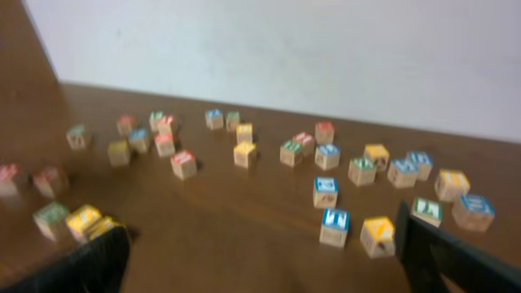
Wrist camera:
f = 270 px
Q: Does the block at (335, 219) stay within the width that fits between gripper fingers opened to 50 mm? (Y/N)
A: Y
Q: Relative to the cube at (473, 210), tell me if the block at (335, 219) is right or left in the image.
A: left
